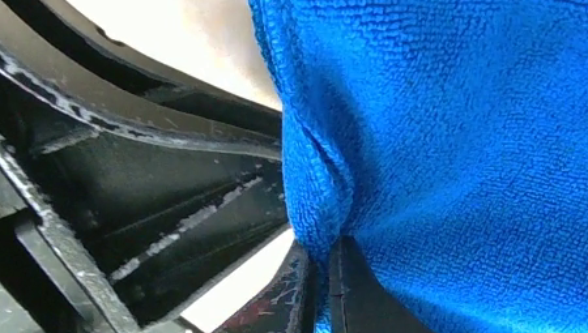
Q1. How far back from the lens is the spot at (16,174)? Answer in cm. Roughly is fine. Digits only.
A1. 12

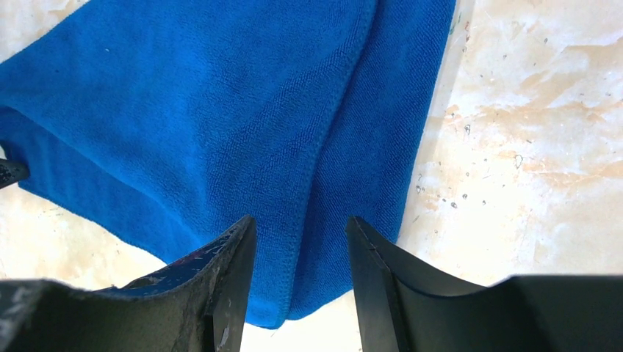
Q2. How far back from the lens is the spot at (322,257)? Answer in cm. Roughly is fine. Digits only.
A2. 20

